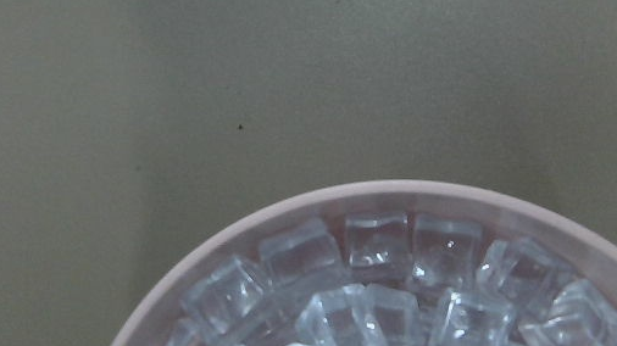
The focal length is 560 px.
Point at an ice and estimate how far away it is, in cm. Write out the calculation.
Position in the image: (472, 323)
Edges: (435, 317), (507, 338)
Size in pixels = √((507 − 435)² + (338 − 317)²) = 75 px
Actual size ≈ 2.3 cm
Depth = focal length × actual size / size in pixels = 560 × 2.3 / 75 = 17.2 cm
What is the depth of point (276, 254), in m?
0.186
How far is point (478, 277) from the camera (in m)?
0.183
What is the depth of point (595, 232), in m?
0.240
